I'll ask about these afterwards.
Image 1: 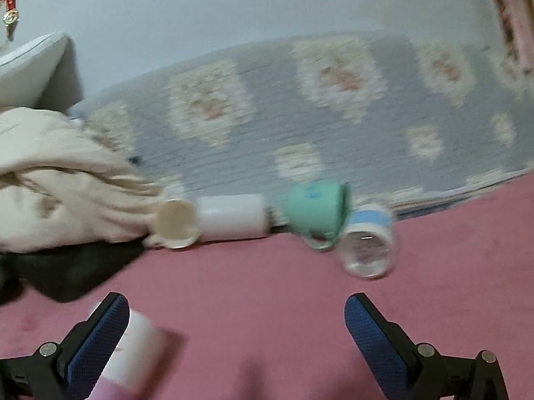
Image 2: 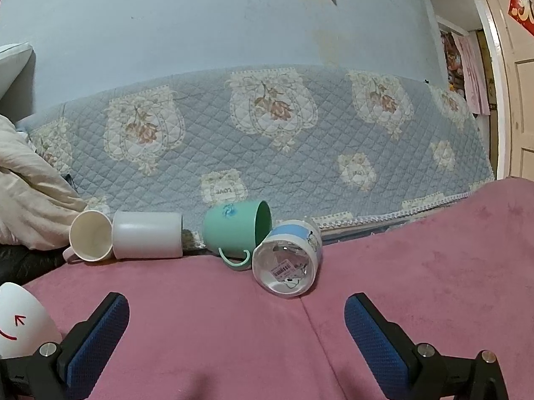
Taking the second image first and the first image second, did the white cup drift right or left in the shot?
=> Right
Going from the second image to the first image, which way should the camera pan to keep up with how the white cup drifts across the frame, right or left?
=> Right
